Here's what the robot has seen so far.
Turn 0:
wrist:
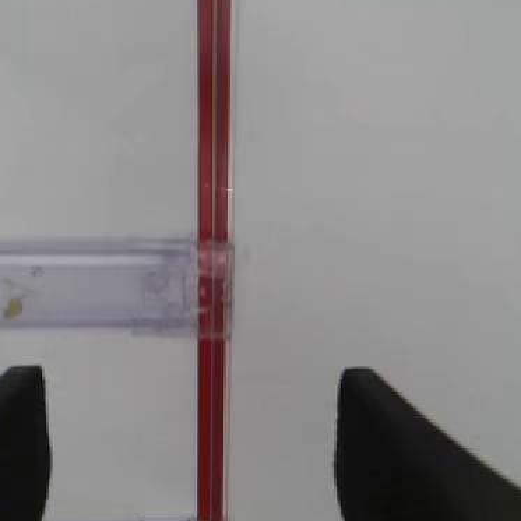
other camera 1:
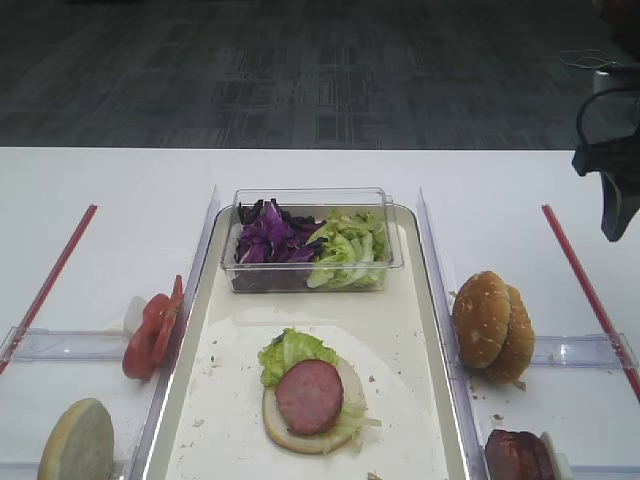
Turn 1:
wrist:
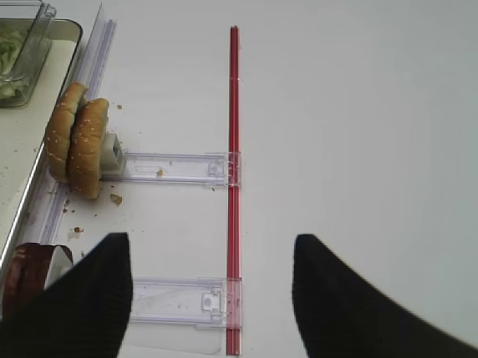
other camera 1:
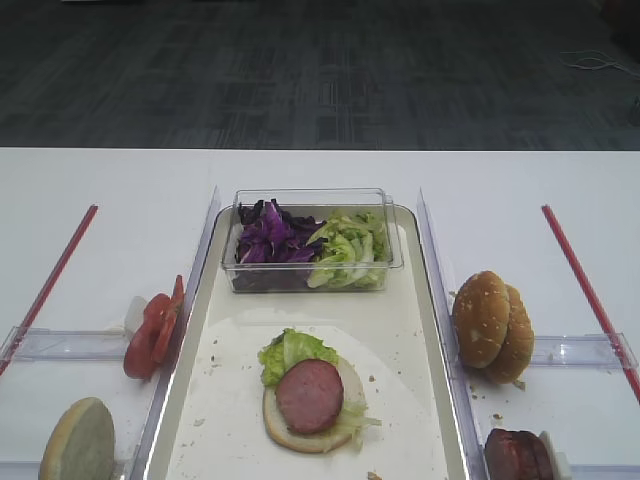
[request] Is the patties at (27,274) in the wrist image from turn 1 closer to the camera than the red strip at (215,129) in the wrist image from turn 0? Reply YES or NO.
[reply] NO
